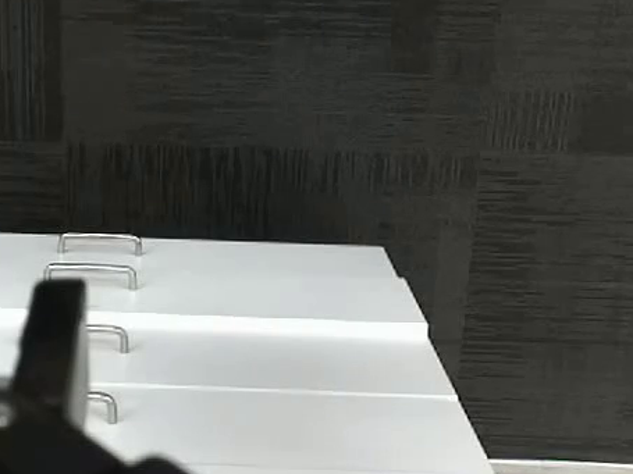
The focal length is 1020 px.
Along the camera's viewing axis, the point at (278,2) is 60.4 inches out.
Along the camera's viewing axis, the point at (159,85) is 61.2 inches out.
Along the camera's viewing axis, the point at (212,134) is 62.5 inches out.
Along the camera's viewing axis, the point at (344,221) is 65.3 inches out.
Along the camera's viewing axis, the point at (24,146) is 61.5 inches out.
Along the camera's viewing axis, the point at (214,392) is 40.8 inches out.
